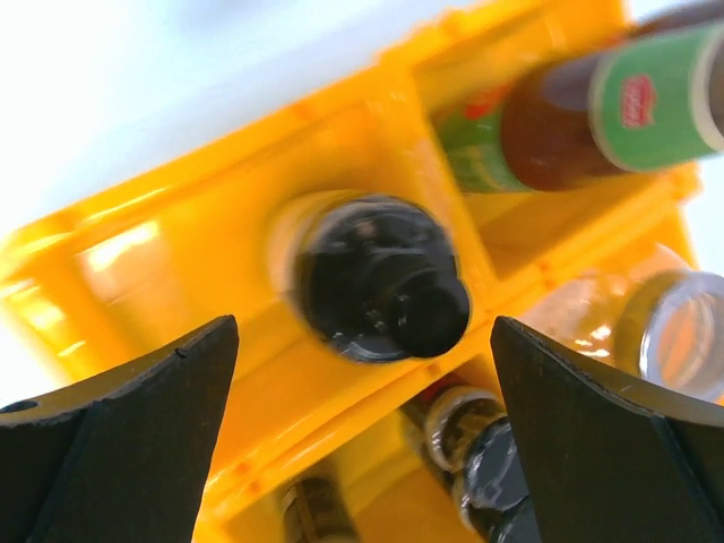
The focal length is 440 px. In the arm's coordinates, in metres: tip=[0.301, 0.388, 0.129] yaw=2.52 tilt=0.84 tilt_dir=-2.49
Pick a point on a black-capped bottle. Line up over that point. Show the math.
Black-capped bottle: pixel (379, 277)
Going straight down, the gripper lands at: (363, 321)
Gap right in the picture ~ -0.004 m
Gap up in the picture ~ 0.017 m
Picture right, in the arm's axes = (cos(yaw), sin(yaw)) = (cos(2.52), sin(2.52)) = (-0.813, 0.582)
Picture up, in the arm's axes = (-sin(yaw), cos(yaw)) = (-0.582, -0.813)
Move = gap right * picture right + gap up * picture up = -0.004 * (-0.813, 0.582) + 0.017 * (-0.582, -0.813) = (-0.007, -0.016) m
Goal = tip + move = (0.301, 0.388) + (-0.007, -0.016) = (0.294, 0.372) m
Length of the move = sqrt((-0.007)**2 + (-0.016)**2) = 0.017 m
Lined up before the move (within 0.02 m)? 0.017 < 0.02, so yes
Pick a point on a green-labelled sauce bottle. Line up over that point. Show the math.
Green-labelled sauce bottle: pixel (611, 113)
Going straight down, the gripper lands at: (363, 321)
Gap right in the picture ~ 0.071 m
Gap up in the picture ~ 0.066 m
Picture right, in the arm's axes = (cos(yaw), sin(yaw)) = (cos(2.52), sin(2.52)) = (-0.813, 0.582)
Picture up, in the arm's axes = (-sin(yaw), cos(yaw)) = (-0.582, -0.813)
Move = gap right * picture right + gap up * picture up = 0.071 * (-0.813, 0.582) + 0.066 * (-0.582, -0.813) = (-0.096, -0.012) m
Goal = tip + move = (0.301, 0.388) + (-0.096, -0.012) = (0.205, 0.376) m
Length of the move = sqrt((-0.096)**2 + (-0.012)**2) = 0.097 m
Lined up before the move (within 0.02 m)? 0.097 >= 0.02, so no
